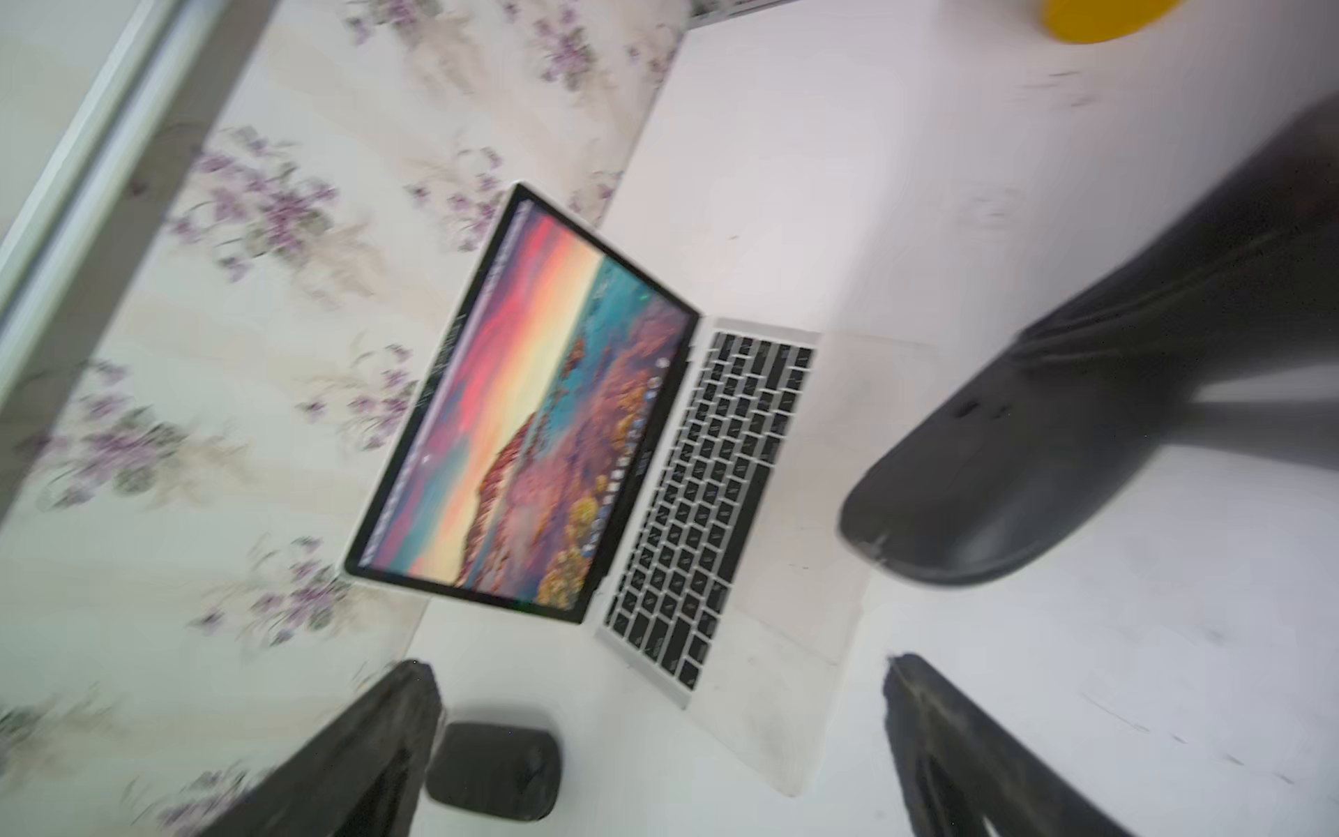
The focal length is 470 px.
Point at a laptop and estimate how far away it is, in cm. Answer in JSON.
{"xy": [621, 472], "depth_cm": 43.2}
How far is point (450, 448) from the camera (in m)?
0.347
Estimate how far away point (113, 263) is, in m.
0.338
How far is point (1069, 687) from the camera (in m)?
0.263
